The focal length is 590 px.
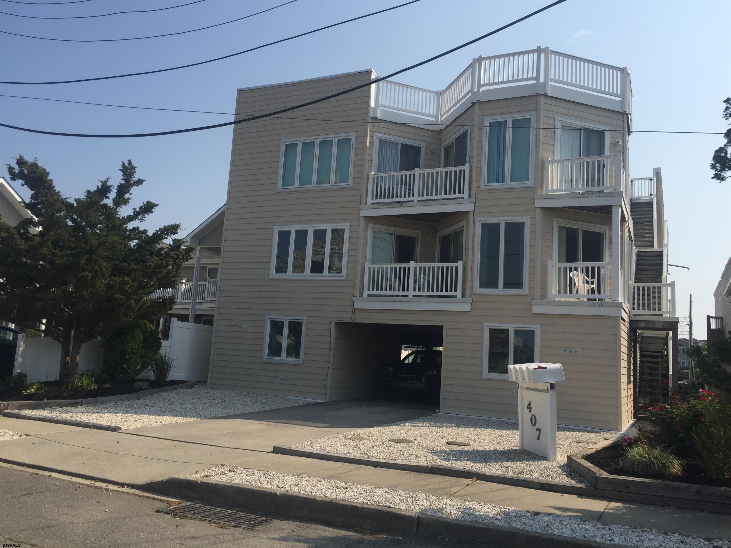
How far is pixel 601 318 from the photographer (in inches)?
523

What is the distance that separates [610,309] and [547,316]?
1.38 meters

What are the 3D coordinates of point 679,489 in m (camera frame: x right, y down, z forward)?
(3.49, 2.39, 6.52)

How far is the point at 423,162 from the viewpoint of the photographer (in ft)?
57.2

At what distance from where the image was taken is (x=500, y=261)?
14617mm

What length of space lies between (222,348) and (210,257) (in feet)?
37.5

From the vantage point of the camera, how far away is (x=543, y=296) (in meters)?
14.0

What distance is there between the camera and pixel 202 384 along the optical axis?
60.1ft

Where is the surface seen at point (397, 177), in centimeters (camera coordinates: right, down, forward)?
(90, -277, 1680)

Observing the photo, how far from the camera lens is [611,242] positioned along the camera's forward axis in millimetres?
15148

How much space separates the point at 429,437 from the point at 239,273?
30.0ft

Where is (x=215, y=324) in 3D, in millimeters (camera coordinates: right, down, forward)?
(-4550, 1531, 17781)

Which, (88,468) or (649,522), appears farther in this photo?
(88,468)

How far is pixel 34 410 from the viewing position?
12312 mm

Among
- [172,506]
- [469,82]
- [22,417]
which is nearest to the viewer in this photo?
[172,506]

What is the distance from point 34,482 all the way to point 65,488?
540 millimetres

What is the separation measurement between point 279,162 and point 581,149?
855 cm

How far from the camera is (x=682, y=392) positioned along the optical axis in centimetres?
925

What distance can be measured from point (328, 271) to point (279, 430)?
622cm

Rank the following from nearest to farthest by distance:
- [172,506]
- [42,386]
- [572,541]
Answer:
[572,541]
[172,506]
[42,386]

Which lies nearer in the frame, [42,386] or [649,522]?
[649,522]

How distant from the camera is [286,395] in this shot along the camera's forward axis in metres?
16.4

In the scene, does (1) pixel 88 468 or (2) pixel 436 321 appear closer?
(1) pixel 88 468
